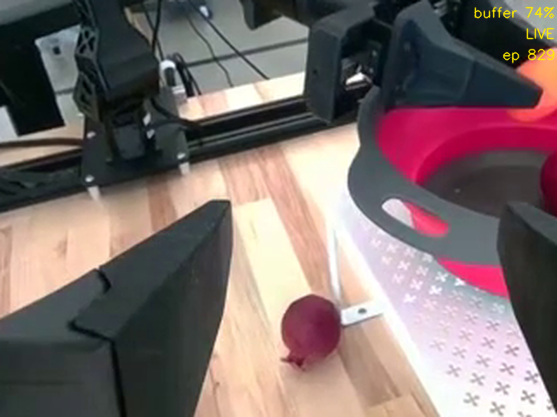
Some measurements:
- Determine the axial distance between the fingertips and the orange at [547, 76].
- 20 cm
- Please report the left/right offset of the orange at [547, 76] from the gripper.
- 12 cm to the right
